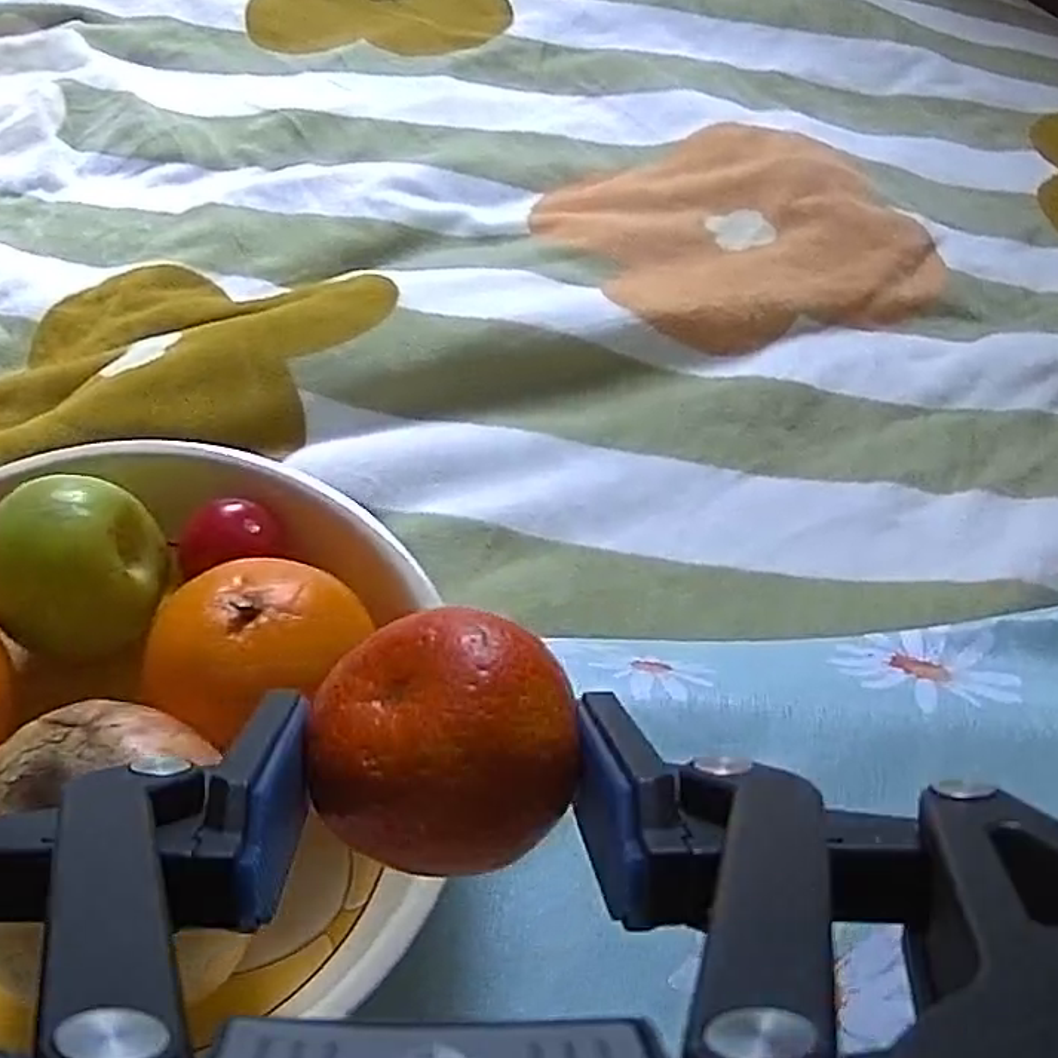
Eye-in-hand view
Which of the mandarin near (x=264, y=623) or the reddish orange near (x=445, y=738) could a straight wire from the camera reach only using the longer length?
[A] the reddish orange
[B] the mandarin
B

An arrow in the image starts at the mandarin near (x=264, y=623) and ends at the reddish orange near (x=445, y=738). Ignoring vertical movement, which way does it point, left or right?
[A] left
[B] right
B

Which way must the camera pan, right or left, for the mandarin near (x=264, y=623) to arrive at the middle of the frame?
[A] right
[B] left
B

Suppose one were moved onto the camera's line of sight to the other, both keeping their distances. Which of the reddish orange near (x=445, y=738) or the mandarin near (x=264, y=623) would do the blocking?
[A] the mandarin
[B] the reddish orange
B

